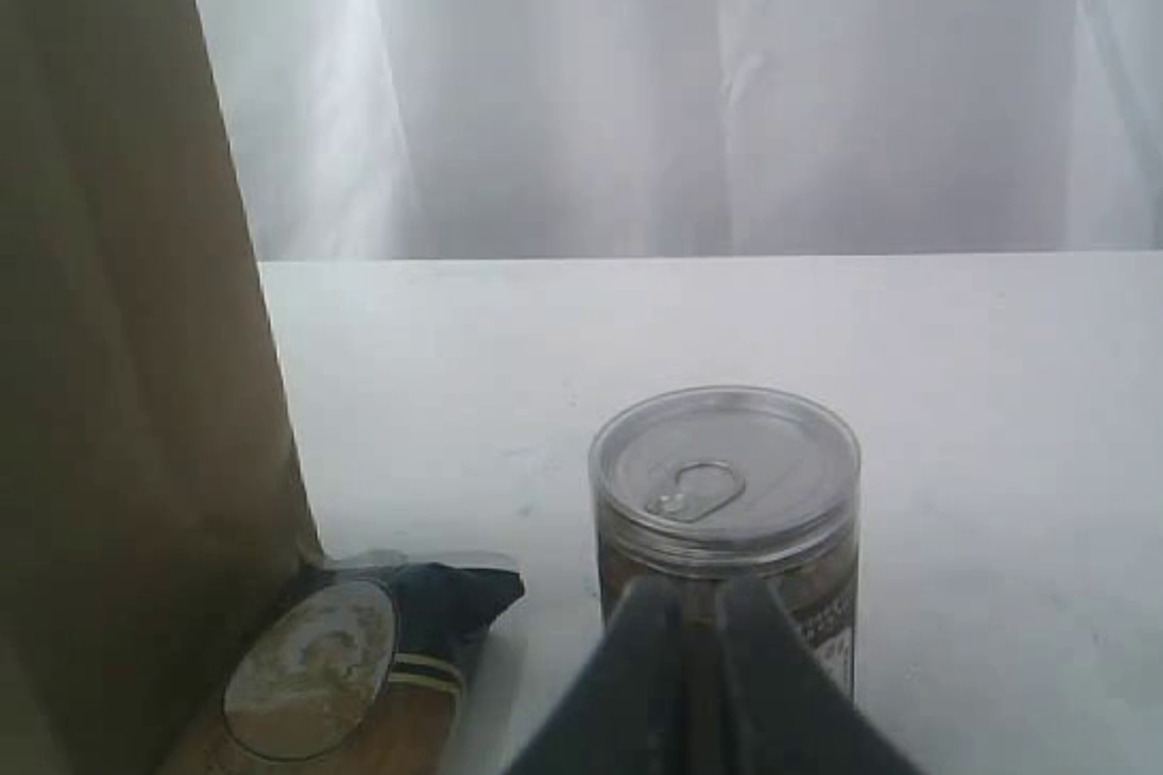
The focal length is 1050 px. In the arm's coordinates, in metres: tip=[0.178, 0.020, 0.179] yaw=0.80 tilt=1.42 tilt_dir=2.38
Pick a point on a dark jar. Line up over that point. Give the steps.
Dark jar: at (735, 509)
Spot straight below the gripper: below the image
Offset right in the image ≈ 0.013 m
Offset up in the image ≈ 0.136 m
Image right, in the arm's axes = (cos(yaw), sin(yaw)) = (cos(0.80), sin(0.80)) = (0.697, 0.717)
Image up, in the arm's axes = (-sin(yaw), cos(yaw)) = (-0.717, 0.697)
Move = offset right × image right + offset up × image up = 0.013 × (0.697, 0.717) + 0.136 × (-0.717, 0.697) = (-0.088, 0.104) m
Goal = tip + move = (0.178, 0.020) + (-0.088, 0.104) = (0.090, 0.124) m
Length of the move = √((-0.088)² + 0.104²) = 0.136 m
Lined up already (within 0.02 m)? 0.136 ≥ 0.02, so no
